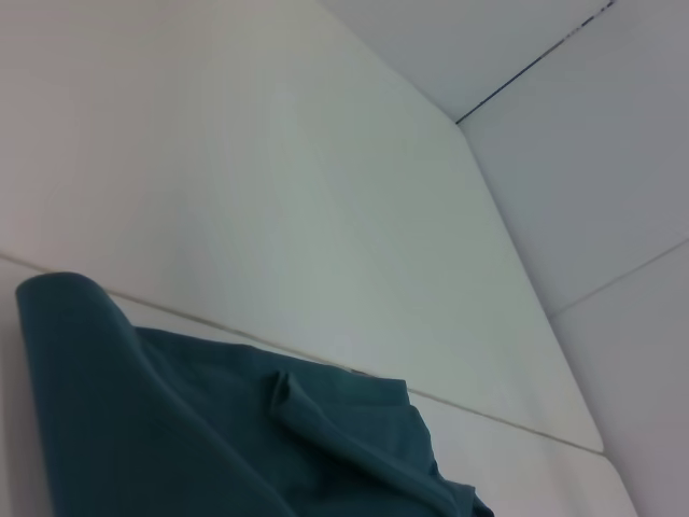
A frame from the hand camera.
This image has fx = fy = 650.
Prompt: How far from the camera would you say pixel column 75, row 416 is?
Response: 25.4 cm

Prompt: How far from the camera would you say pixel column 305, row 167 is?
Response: 57.7 cm

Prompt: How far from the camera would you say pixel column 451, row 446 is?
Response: 50.9 cm

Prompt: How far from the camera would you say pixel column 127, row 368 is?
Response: 26.5 cm

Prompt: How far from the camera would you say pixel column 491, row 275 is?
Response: 80.6 cm

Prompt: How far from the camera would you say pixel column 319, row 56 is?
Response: 75.8 cm

